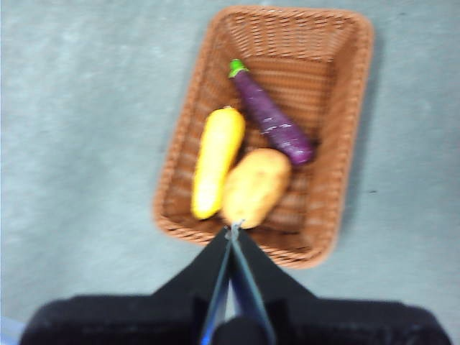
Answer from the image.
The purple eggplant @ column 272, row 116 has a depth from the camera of 36 cm.
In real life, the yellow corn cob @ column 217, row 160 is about 13 cm long.
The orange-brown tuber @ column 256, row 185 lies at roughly 33 cm from the camera.
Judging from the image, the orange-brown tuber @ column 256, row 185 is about 9 cm long.
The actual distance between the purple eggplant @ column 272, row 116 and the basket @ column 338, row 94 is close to 9 cm.
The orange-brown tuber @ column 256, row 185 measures 6 cm across.
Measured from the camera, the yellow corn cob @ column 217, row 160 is 36 cm away.
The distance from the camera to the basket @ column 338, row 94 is 38 cm.
